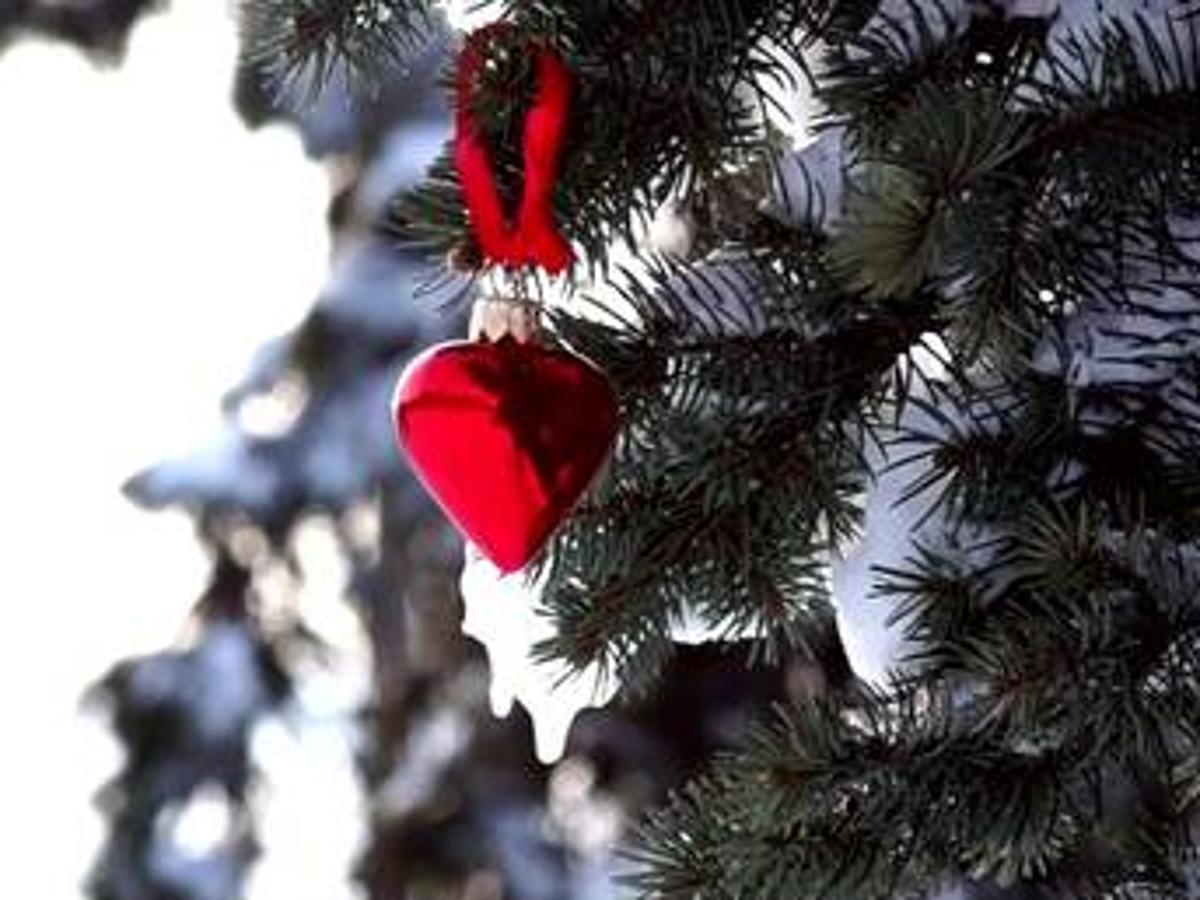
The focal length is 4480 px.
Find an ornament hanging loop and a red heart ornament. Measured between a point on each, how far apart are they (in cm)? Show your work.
Ornament hanging loop: at (537, 162), depth ≈ 117.6 cm
Red heart ornament: at (505, 439), depth ≈ 121.6 cm
Gap in the image plane ≈ 7.3 cm
Depth gap = 121.6 - 117.6 = 4.0 cm
Straight-line distance = sqrt(gap in the image plane^2 + depth gap^2) = sqrt(7.3^2 + 4.0^2) = 8.3 cm
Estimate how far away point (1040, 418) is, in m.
1.20
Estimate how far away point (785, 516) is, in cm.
121.4
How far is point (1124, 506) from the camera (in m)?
1.19
